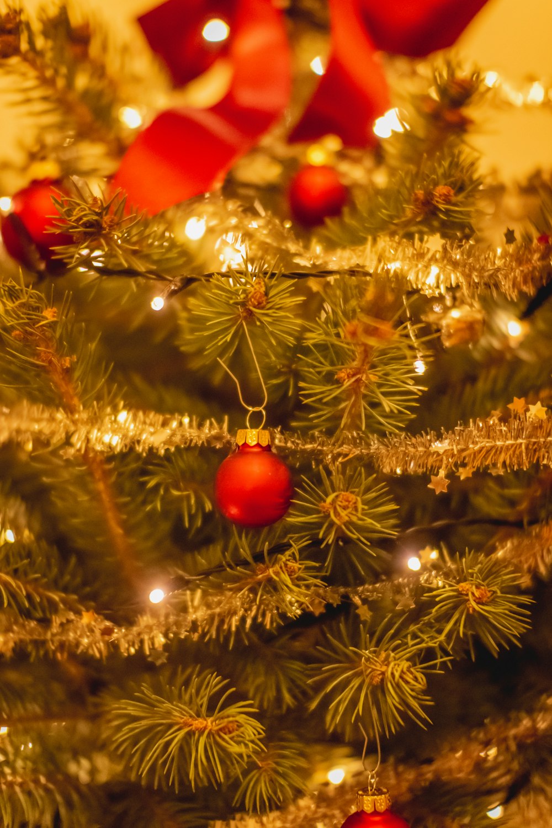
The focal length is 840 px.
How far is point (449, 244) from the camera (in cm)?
36.0
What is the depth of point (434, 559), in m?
0.36
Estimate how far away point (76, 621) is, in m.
0.35
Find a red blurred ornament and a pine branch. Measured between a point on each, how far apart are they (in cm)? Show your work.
Red blurred ornament: at (253, 483), depth ~ 32.5 cm
Pine branch: at (186, 733), depth ~ 32.7 cm
Difference across the image ~ 10.1 cm
Depth difference = 32.7 - 32.5 = 0.2 cm
Total distance = sqrt(difference across the image**2 + depth difference**2) = sqrt(10.1**2 + 0.2**2) = 10.1 cm
